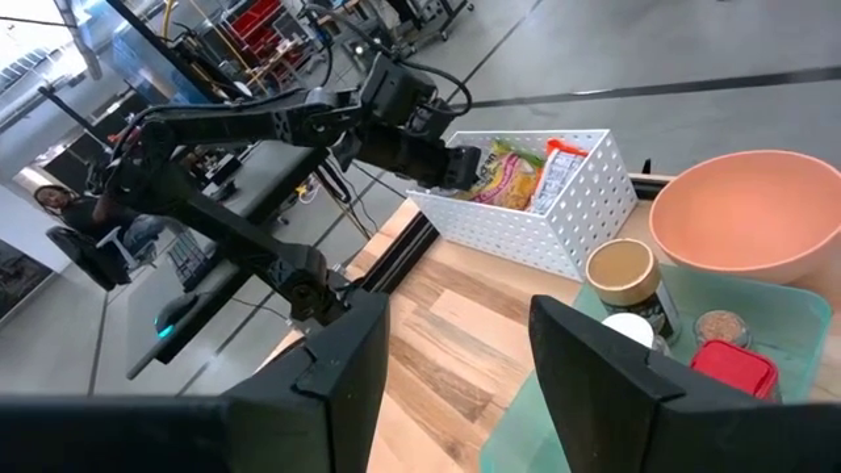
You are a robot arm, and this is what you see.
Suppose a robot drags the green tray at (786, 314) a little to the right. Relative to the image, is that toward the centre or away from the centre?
Away from the centre.
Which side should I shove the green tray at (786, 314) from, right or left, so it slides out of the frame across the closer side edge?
Left.
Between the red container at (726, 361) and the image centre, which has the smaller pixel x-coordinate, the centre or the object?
The centre.
